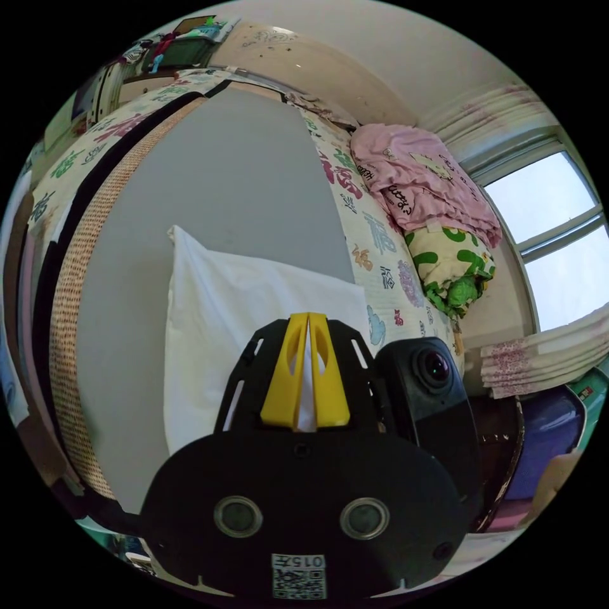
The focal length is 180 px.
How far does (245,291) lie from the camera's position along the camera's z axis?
27.2 cm

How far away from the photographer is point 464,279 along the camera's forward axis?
2.787ft

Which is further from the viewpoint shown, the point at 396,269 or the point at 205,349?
the point at 396,269

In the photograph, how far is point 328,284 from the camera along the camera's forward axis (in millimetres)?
391

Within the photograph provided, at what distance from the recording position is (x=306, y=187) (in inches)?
19.45

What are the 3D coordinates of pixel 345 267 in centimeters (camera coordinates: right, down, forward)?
(10.3, -12.1, 47.8)

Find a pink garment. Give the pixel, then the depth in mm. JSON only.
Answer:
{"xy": [418, 184], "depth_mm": 721}

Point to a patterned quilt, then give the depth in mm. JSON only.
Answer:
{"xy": [373, 254], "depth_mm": 614}

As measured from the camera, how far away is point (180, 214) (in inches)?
10.40

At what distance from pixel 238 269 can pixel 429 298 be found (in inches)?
39.23

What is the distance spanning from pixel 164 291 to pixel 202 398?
0.175 meters

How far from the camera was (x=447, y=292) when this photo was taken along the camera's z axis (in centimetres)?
93.1

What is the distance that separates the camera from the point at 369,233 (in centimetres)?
64.7

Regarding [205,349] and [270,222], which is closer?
[205,349]

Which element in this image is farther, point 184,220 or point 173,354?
point 184,220

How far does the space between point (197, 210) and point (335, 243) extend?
36.2 centimetres

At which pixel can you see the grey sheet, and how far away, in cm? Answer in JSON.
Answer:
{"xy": [209, 184], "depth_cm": 31.1}

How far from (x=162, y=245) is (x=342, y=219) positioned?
1.742 ft

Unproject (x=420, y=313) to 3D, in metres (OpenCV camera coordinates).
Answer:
(0.532, 0.009, 0.746)

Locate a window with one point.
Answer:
(552, 241)

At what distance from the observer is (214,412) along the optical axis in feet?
0.665
